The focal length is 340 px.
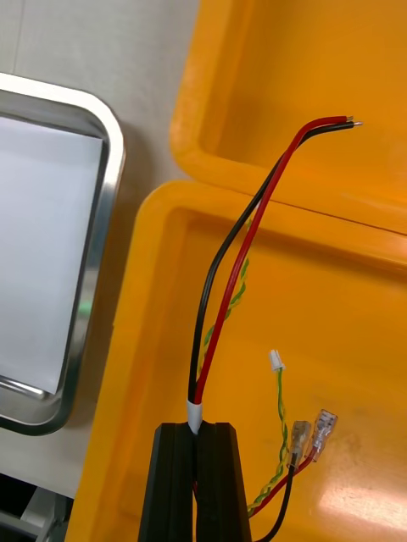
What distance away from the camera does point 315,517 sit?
0.883 feet

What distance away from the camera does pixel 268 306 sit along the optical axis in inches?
9.88

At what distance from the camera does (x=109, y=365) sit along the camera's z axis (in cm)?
20.3

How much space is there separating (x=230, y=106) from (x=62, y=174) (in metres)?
0.135

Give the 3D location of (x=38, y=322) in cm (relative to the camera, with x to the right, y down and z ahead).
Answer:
(-13.0, 4.3, 27.5)

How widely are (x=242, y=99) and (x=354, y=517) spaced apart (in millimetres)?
334

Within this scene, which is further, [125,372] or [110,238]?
[110,238]

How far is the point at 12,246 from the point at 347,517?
0.347 meters

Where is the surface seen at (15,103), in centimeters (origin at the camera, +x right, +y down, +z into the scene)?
(-12.8, -11.9, 23.5)

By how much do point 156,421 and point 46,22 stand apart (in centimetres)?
31.8

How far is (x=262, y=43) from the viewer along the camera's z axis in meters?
0.227

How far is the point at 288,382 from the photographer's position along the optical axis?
0.844 ft

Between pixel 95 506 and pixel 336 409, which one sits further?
pixel 336 409

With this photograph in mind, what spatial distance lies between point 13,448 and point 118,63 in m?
0.335

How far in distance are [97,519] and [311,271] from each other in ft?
0.756

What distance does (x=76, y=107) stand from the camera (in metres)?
0.217

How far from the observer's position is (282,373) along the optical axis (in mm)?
257

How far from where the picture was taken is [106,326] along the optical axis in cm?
27.2

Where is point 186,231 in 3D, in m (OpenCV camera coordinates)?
(-0.007, -0.029, 0.247)

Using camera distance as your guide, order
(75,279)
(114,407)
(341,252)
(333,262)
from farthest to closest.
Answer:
(75,279) > (333,262) > (114,407) > (341,252)

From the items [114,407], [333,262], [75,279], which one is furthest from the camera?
[75,279]

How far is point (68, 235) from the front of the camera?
26.1cm

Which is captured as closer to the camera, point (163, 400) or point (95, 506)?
point (95, 506)
